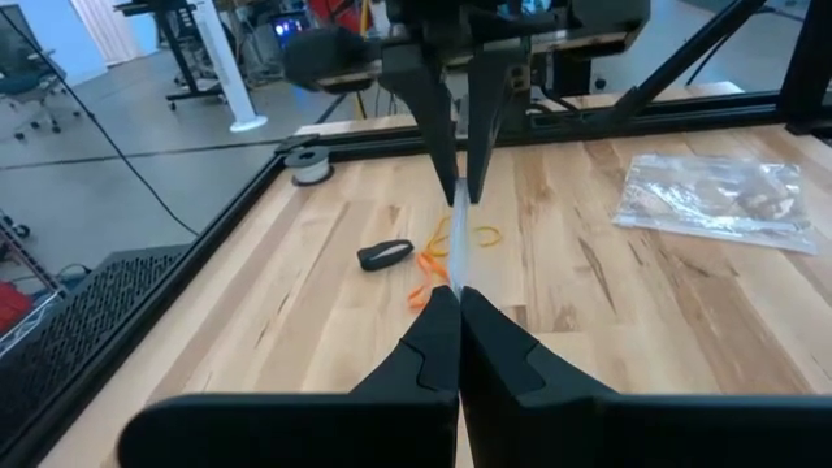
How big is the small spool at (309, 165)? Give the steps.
Physical span ≈ 5.2 cm
Endpoints: (293, 171), (328, 160)
Span in pixels = √((328 - 293)² + (171 - 160)²) = 37 px
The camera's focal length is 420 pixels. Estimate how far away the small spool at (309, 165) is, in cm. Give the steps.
Depth = focal length · physical span / span in pixels = 420 · 5.2 / 37 = 59.0 cm
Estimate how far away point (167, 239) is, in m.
2.117
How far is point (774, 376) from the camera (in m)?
0.276
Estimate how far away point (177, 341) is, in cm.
39.2
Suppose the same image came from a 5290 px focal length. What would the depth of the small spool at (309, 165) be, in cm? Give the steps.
Depth = focal length · physical span / span in pixels = 5290 · 5.2 / 37 = 743.5 cm
